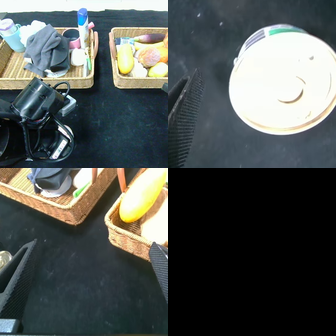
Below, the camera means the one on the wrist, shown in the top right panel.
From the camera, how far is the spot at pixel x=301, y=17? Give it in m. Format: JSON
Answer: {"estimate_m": 0.128}
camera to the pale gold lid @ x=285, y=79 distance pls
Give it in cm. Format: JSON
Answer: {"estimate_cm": 11.1}
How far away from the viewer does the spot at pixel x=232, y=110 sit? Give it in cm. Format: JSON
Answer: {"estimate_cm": 16.1}
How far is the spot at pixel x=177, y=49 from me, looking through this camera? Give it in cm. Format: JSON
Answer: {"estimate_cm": 13.5}
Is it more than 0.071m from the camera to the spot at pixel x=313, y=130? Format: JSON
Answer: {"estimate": true}
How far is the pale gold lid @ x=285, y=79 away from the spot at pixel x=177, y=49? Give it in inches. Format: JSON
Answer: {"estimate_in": 3.0}
